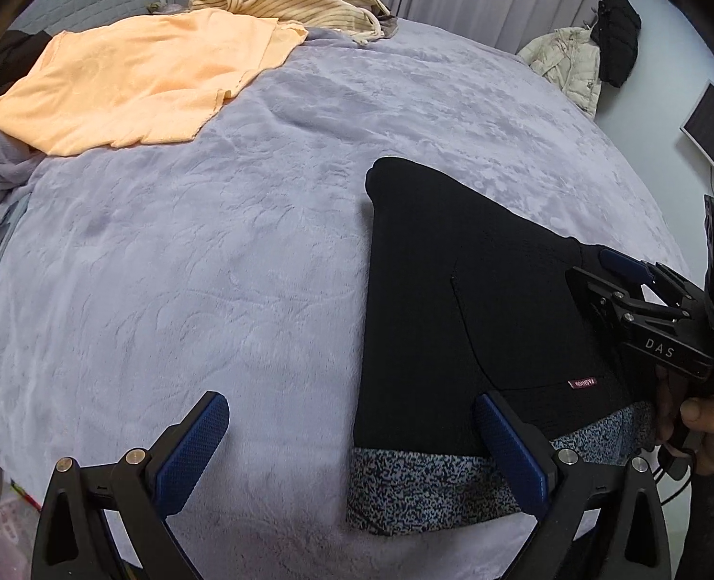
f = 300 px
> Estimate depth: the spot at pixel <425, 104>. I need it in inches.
~13.4 in
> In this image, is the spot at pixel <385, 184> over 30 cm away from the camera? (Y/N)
N
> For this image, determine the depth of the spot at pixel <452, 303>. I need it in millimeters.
~142 mm
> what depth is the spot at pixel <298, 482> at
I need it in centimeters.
~11.9 cm
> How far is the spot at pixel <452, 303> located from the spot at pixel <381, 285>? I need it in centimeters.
~3.7 cm
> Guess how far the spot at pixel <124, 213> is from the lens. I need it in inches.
~7.2 in
